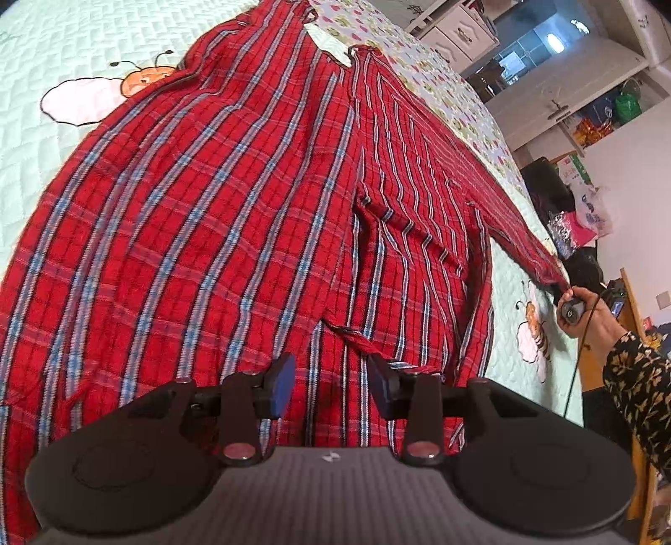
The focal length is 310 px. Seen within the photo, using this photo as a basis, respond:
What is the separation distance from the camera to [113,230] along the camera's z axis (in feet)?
0.415

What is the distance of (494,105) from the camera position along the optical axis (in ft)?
7.536

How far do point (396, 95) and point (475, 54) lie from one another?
1.790 metres

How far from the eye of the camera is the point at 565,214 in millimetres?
1267

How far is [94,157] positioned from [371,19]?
3.020 ft

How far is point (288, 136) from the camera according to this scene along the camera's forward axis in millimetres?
216

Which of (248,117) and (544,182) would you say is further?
(544,182)

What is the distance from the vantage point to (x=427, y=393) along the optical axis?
87mm

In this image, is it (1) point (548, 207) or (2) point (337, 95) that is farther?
(1) point (548, 207)

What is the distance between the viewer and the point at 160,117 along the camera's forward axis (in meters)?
0.162

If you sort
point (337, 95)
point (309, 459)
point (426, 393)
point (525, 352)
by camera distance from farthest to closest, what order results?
point (525, 352)
point (337, 95)
point (426, 393)
point (309, 459)

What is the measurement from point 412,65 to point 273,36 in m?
0.531

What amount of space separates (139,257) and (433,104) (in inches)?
24.50

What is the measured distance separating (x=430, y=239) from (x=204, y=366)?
0.715ft

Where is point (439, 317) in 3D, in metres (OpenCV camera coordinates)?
(0.084, 0.023, 0.228)

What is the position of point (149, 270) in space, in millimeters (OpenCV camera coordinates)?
(-87, -8, 137)

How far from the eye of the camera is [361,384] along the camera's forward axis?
7.13 inches

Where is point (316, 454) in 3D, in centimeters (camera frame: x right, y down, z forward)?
(-0.3, 3.6, 6.2)

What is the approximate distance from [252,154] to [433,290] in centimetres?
17.5

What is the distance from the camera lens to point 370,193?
253 mm

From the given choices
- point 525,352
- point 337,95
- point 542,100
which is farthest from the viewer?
point 542,100

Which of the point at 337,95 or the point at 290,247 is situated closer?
the point at 290,247

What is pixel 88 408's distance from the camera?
101 millimetres
